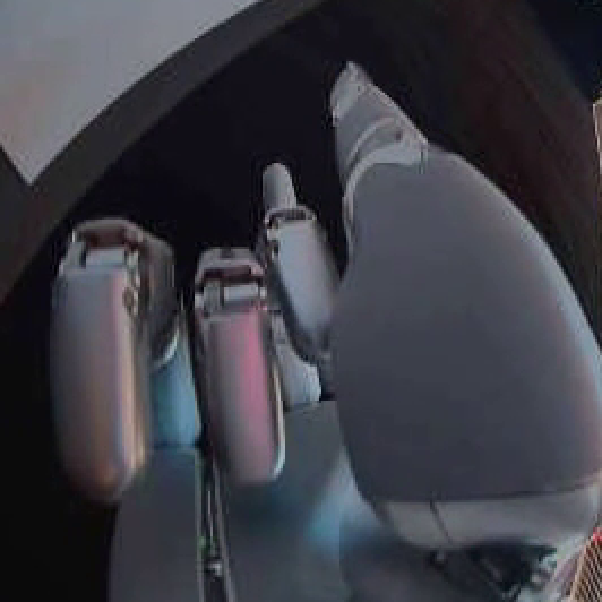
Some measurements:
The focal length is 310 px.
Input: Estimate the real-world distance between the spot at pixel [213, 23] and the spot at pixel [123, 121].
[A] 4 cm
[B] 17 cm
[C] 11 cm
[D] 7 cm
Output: [C]
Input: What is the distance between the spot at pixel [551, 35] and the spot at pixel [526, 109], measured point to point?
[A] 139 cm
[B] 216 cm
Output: [A]
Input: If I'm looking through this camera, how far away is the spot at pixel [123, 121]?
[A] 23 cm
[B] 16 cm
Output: [A]
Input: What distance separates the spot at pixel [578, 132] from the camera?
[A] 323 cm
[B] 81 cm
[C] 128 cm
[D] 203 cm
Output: [C]
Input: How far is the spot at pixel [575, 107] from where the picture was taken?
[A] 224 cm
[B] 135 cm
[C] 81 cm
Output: [B]
